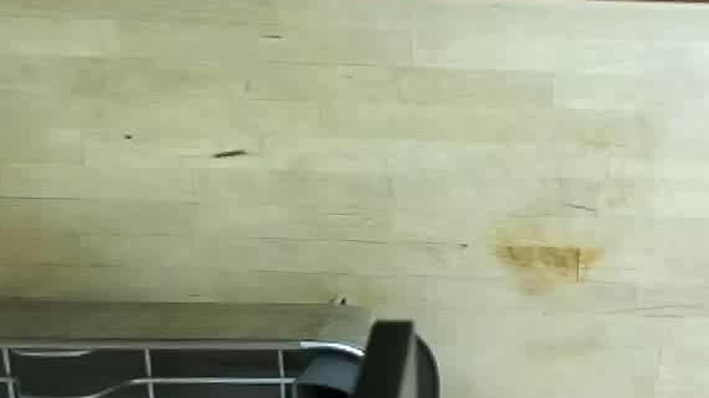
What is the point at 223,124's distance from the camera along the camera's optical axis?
24.29 inches

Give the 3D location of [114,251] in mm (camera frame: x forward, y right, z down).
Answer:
(647, -161, 37)

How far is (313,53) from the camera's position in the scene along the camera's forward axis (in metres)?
0.598

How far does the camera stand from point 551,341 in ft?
2.008

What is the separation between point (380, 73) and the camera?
0.594 meters

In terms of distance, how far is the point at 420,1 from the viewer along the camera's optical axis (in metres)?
0.581

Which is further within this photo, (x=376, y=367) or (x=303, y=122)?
(x=303, y=122)

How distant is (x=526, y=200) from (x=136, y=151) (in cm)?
26.0

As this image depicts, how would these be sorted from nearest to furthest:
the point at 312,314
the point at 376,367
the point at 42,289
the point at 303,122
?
the point at 376,367, the point at 312,314, the point at 303,122, the point at 42,289

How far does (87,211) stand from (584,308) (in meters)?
0.343

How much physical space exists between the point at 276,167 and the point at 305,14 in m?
0.101

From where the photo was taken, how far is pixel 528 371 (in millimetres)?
618

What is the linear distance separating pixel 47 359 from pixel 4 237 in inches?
4.11

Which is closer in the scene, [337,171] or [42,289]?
[337,171]

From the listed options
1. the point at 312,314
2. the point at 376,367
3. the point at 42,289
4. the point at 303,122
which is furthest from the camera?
the point at 42,289

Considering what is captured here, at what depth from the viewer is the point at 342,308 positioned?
59.3cm

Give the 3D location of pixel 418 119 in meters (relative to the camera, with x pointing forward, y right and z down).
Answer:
(0.596, 0.043, -0.052)

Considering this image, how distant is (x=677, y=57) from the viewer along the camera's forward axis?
0.562 meters

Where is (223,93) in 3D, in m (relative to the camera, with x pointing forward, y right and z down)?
(0.613, -0.083, -0.068)

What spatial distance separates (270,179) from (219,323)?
0.115 m

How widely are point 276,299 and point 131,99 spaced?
16.2 centimetres

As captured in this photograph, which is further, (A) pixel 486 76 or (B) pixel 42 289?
(B) pixel 42 289

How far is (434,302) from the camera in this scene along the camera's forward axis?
61.9cm
